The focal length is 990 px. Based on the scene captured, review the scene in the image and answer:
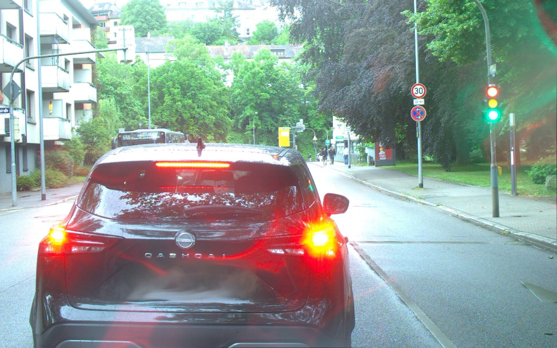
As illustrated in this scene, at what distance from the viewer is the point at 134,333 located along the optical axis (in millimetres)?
5064

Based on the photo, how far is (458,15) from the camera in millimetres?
31927

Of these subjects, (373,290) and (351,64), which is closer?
(373,290)

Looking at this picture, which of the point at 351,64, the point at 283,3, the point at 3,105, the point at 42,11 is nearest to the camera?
the point at 3,105

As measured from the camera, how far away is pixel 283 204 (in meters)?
5.15

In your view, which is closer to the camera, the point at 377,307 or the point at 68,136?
the point at 377,307

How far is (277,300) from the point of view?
516 cm

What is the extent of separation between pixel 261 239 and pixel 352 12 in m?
60.0

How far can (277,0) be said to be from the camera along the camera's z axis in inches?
2522

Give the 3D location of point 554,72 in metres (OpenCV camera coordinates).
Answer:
(9.25, -3.25, 33.07)

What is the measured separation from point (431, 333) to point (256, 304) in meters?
3.97

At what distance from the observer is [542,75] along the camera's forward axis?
3481cm

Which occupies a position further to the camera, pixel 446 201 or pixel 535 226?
pixel 446 201

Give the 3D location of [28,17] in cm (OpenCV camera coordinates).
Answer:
(-1186, -729, 4755)

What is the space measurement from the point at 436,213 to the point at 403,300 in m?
15.5

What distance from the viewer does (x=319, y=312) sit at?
5.20 m

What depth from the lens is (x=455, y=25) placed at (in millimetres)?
31649

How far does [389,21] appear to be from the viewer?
5760cm

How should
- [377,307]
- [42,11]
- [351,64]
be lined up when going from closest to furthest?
[377,307] < [42,11] < [351,64]

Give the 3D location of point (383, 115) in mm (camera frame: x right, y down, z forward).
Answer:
(6798, -3487, 63505)

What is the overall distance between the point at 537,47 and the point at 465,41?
15.1 feet

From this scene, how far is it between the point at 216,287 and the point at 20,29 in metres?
44.1

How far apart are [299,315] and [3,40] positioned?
36209 mm
